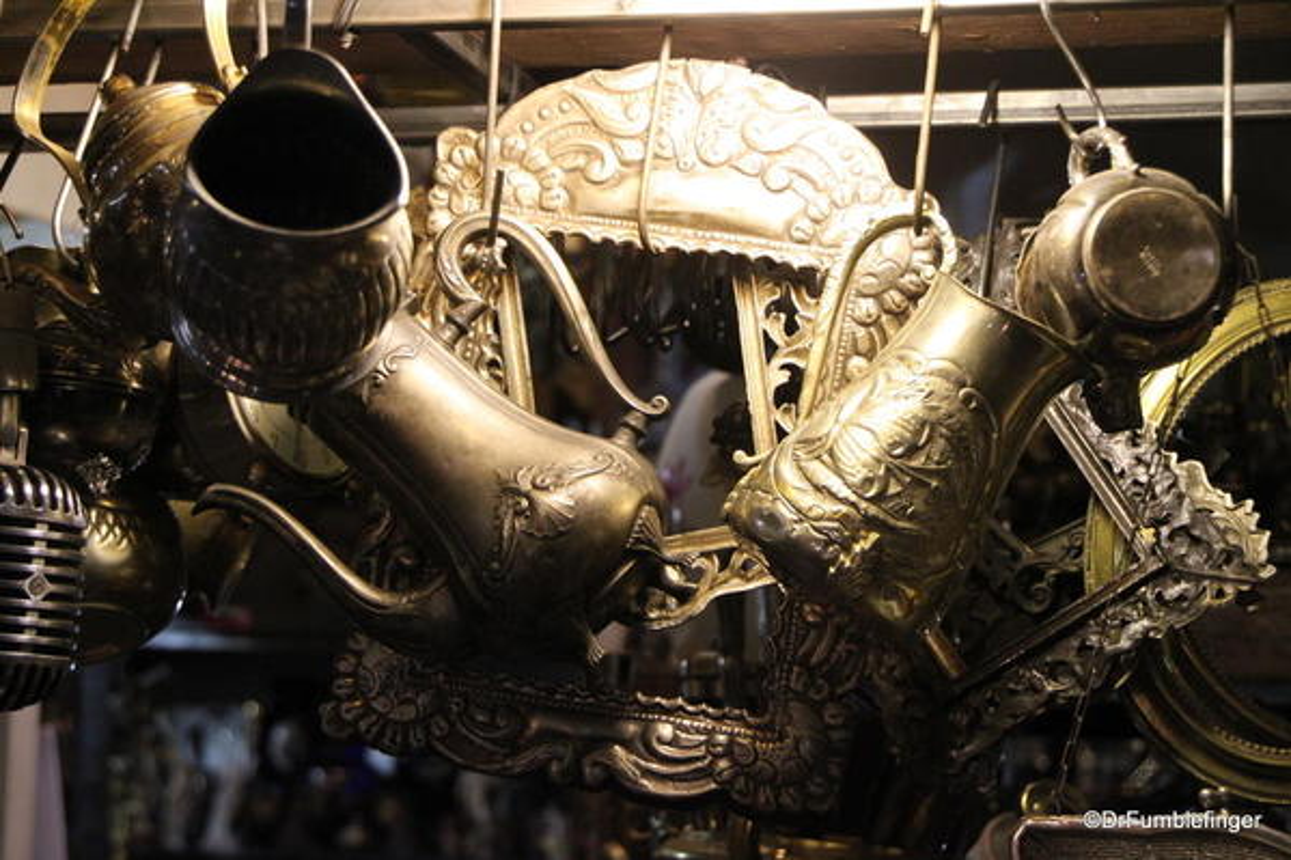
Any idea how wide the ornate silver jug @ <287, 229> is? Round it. 11 centimetres
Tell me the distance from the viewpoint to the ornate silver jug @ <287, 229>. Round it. 147 centimetres
